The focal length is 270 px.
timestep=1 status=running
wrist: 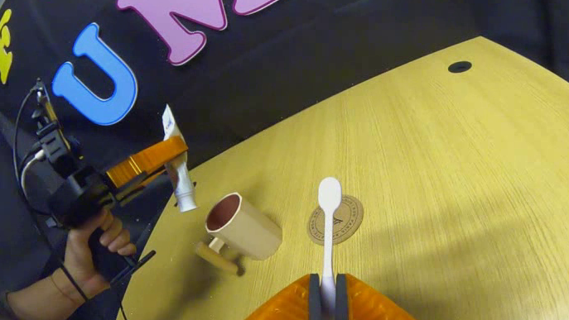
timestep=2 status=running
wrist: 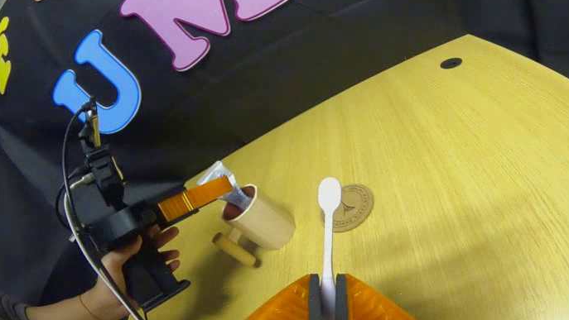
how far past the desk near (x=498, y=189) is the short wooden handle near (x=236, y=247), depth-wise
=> Relative to the desk near (x=498, y=189), the short wooden handle near (x=236, y=247) is further back by 143 millimeters.
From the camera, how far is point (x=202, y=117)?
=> Looking through the camera, point (x=202, y=117) is about 752 millimeters away.
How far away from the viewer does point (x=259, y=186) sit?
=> The z-distance from the camera to point (x=259, y=186) is 607 millimeters.
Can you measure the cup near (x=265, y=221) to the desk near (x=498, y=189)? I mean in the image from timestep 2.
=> The real-world distance between the cup near (x=265, y=221) and the desk near (x=498, y=189) is approximately 319 millimeters.
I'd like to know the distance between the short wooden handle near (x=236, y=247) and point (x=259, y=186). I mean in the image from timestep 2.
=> Going straight from the short wooden handle near (x=236, y=247) to point (x=259, y=186) covers 248 millimeters.
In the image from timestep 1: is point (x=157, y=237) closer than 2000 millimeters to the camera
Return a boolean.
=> true
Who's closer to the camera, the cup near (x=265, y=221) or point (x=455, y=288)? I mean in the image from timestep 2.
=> Of the cup near (x=265, y=221) and point (x=455, y=288), the lower depth value goes to point (x=455, y=288).
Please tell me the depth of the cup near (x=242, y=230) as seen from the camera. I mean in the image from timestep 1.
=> The cup near (x=242, y=230) appears at a camera distance of 361 millimeters.
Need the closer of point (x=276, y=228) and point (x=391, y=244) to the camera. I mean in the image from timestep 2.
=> Depth-wise, of point (x=276, y=228) and point (x=391, y=244), the nearer is point (x=391, y=244).
